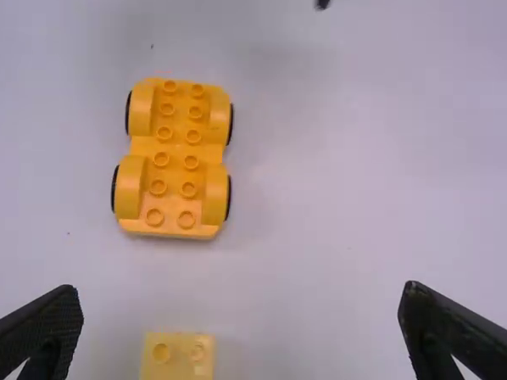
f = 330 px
Question: How much approach distance remains between the fingertips and the small yellow block at [178, 357]? Answer in mm.
Answer: ~27 mm

Question: In the image from the wrist camera, what shift lines the gripper up on the small yellow block at [178, 357]? Answer in mm.
Answer: 27 mm to the left, 62 mm down

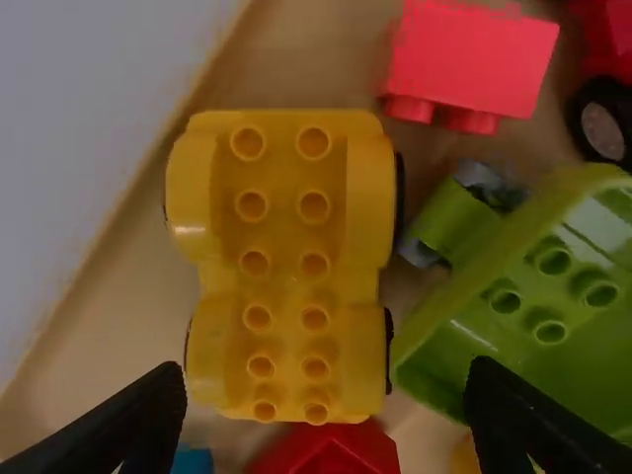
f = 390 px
Question: How much approach distance remains between the fingertips and the red block at [336, 451]? Answer in mm.
Answer: ~15 mm

Question: In the image from the wrist camera, what shift lines the gripper up on the red block at [336, 451]? Answer in mm.
Answer: 4 mm to the right, 49 mm down

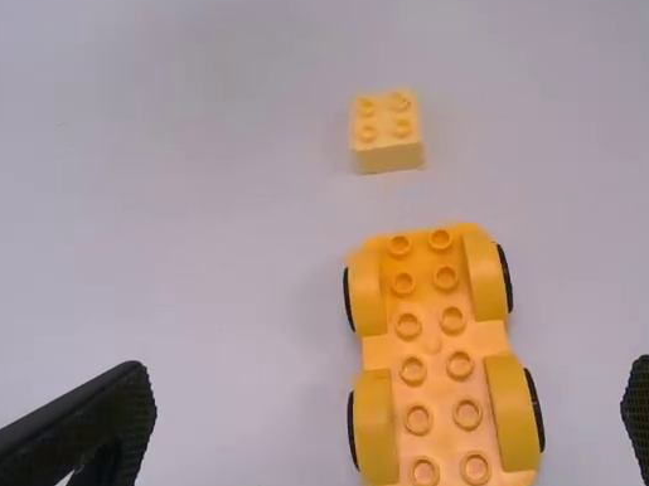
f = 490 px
Question: How much approach distance remains between the fingertips and the block at [388, 132]? Answer in mm.
Answer: ~151 mm

